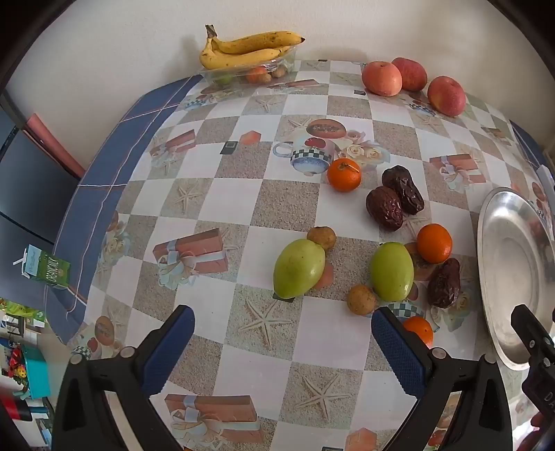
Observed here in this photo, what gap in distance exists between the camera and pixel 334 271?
0.635 ft

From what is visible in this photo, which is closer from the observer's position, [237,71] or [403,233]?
[403,233]

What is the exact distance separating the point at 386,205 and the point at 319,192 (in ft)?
0.248

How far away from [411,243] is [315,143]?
16.7cm

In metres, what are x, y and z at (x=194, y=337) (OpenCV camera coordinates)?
(-0.088, 0.095, 0.190)

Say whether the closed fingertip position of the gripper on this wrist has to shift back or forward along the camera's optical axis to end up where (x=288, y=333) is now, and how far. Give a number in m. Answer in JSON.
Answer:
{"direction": "forward", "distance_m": 0.050}

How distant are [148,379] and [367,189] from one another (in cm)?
24.5

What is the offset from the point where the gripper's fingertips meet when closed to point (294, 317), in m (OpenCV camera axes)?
(0.013, 0.032, 0.054)

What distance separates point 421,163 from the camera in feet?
0.714

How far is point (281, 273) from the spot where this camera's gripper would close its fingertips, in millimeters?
41

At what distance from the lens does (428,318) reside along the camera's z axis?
162mm

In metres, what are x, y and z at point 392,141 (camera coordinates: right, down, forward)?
(0.148, -0.137, 0.233)

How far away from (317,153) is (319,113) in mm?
84

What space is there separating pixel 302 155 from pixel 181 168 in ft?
0.572

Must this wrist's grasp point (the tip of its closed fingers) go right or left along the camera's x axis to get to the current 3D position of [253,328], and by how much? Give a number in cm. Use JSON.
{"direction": "left", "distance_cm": 2.5}

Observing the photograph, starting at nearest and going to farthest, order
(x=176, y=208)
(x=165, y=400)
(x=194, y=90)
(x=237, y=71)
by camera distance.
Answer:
(x=165, y=400) → (x=176, y=208) → (x=237, y=71) → (x=194, y=90)

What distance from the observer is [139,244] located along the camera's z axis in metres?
0.239

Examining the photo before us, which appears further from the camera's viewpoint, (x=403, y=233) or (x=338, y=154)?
(x=338, y=154)

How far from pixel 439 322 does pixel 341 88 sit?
0.377 meters

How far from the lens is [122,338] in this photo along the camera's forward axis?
19.6cm

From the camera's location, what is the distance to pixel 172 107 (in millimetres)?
360

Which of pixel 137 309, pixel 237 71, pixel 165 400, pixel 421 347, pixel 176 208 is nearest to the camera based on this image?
pixel 421 347

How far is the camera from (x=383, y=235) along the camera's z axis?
0.198 m

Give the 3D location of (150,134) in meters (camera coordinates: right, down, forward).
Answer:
(-0.267, -0.225, 0.333)

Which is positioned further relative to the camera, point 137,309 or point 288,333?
point 137,309

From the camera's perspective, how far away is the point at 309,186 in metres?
0.230

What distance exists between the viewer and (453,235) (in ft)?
0.603
